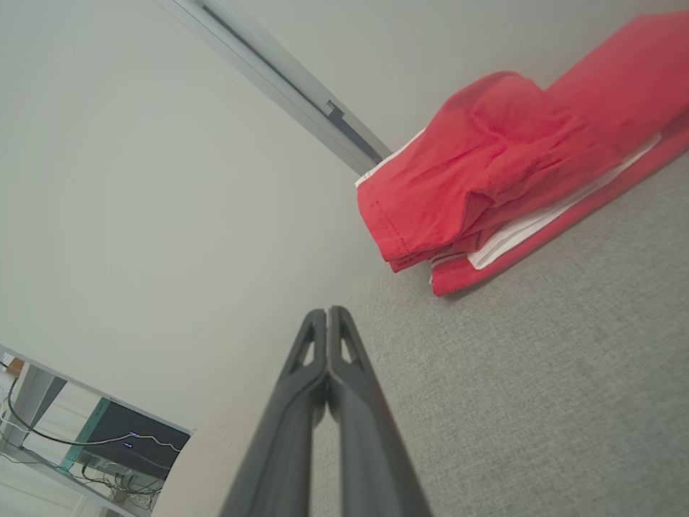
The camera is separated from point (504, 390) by 18.5 cm.
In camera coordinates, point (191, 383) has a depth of 98.4 cm.
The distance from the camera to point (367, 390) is 7.7 cm.
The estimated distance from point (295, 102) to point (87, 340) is 84.5 cm.
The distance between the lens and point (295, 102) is 65.2 cm.
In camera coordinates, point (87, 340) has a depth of 91.4 cm.
